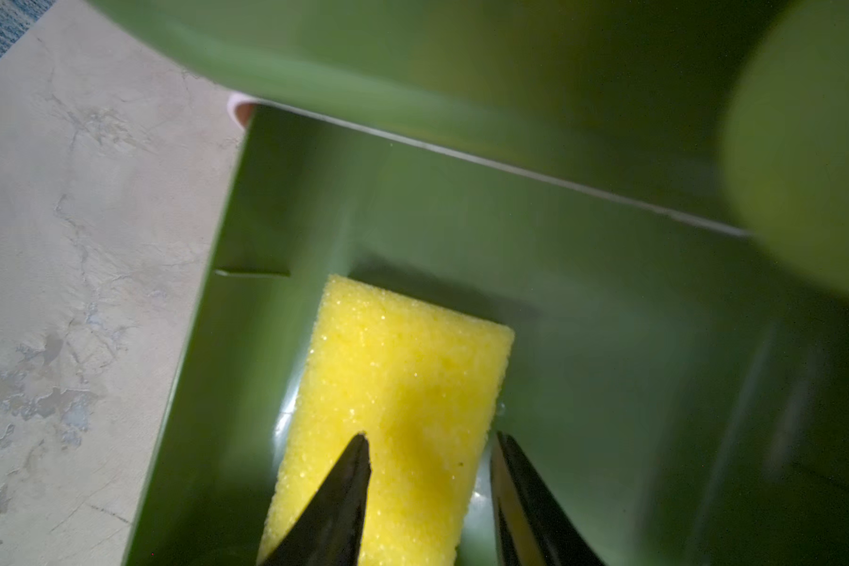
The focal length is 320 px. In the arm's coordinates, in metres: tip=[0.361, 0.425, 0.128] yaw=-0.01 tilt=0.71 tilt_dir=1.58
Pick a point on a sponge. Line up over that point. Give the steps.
Sponge: at (401, 392)
Spot straight below the gripper: (435, 446)
Gap right in the picture ~ -0.012 m
Gap up in the picture ~ 0.018 m
Picture right, in the arm's axes = (cos(yaw), sin(yaw)) = (cos(-0.01), sin(-0.01)) = (1.000, -0.010)
Picture up, in the arm's axes = (-sin(yaw), cos(yaw)) = (0.010, 1.000)
Move = gap right * picture right + gap up * picture up = -0.012 * (1.000, -0.010) + 0.018 * (0.010, 1.000) = (-0.012, 0.018) m
Target = tip + move = (0.361, 0.425) + (-0.012, 0.018) = (0.349, 0.443) m
Length of the move = sqrt((-0.012)**2 + 0.018**2) = 0.022 m
Already lined up (within 0.02 m)? 0.022 >= 0.02, so no
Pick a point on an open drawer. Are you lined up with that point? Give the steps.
Open drawer: at (220, 383)
Spot straight below the gripper: (435, 446)
Gap right in the picture ~ -0.076 m
Gap up in the picture ~ 0.020 m
Picture right, in the arm's axes = (cos(yaw), sin(yaw)) = (cos(-0.01), sin(-0.01)) = (1.000, -0.010)
Picture up, in the arm's axes = (-sin(yaw), cos(yaw)) = (0.010, 1.000)
Move = gap right * picture right + gap up * picture up = -0.076 * (1.000, -0.010) + 0.020 * (0.010, 1.000) = (-0.076, 0.021) m
Target = tip + move = (0.361, 0.425) + (-0.076, 0.021) = (0.285, 0.446) m
Length of the move = sqrt((-0.076)**2 + 0.021**2) = 0.079 m
Lined up (within 0.02 m)? 0.079 >= 0.02, so no
